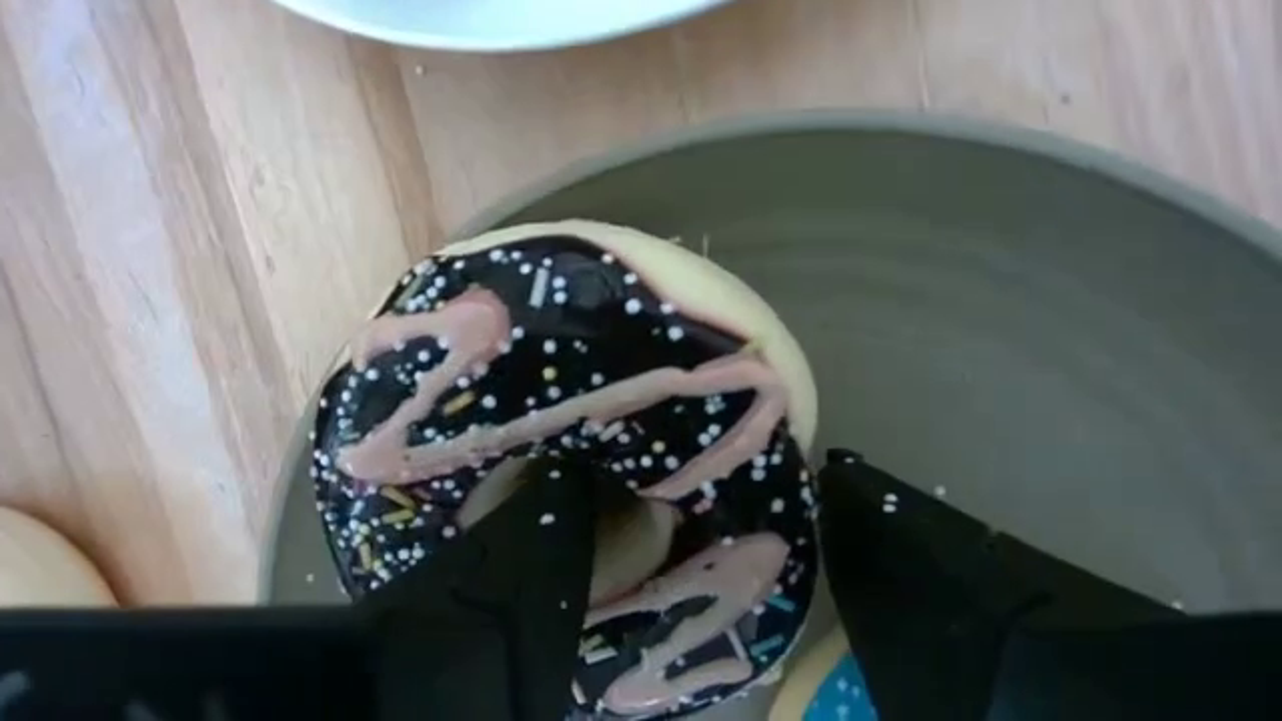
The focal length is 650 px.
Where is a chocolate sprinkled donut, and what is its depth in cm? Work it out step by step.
Pixel: (581, 451)
Opposite edges: (358, 333), (814, 588)
Apparent size = √((814 − 358)² + (588 − 333)²) = 522 px
Actual size ≈ 7.4 cm
Depth = focal length × actual size ÷ apparent size = 650 × 7.4 ÷ 522 = 9.2 cm
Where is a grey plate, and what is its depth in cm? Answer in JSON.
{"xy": [1042, 301], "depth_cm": 10.0}
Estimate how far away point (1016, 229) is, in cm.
10.2
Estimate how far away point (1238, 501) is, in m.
0.097
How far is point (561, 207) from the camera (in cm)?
12.0
